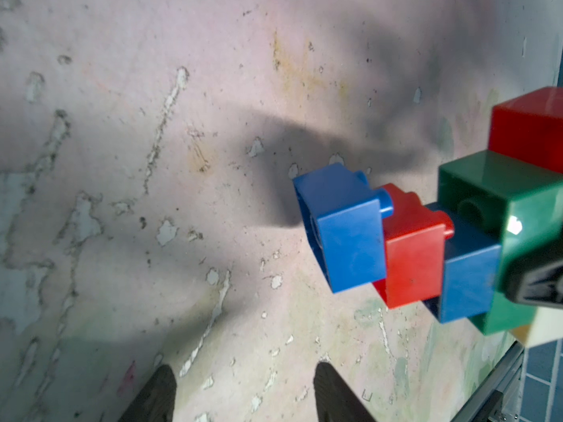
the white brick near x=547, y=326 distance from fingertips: 138 millimeters
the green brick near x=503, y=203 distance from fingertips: 106 millimeters
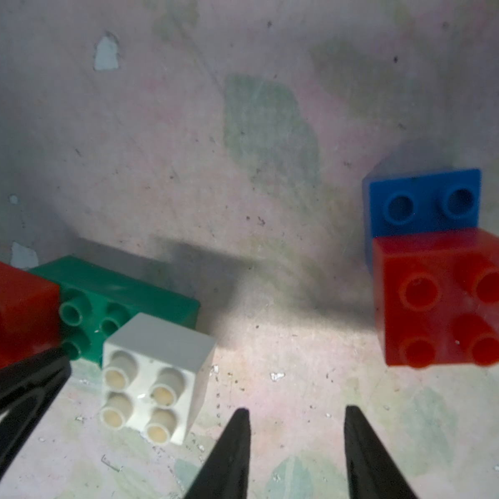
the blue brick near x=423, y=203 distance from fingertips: 77 millimeters
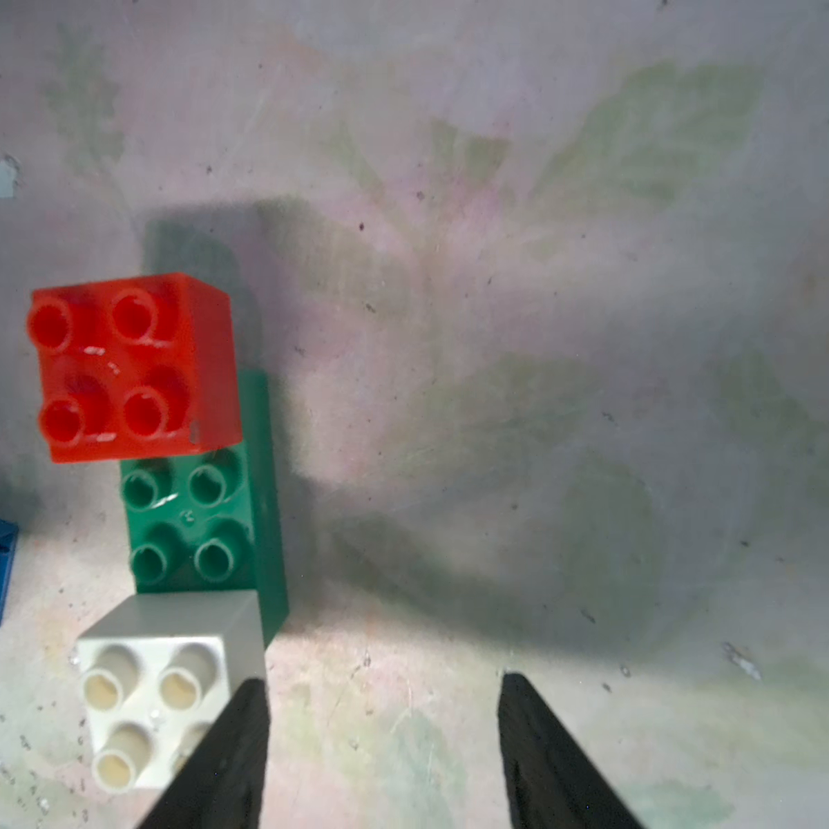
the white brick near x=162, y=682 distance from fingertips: 40 millimeters
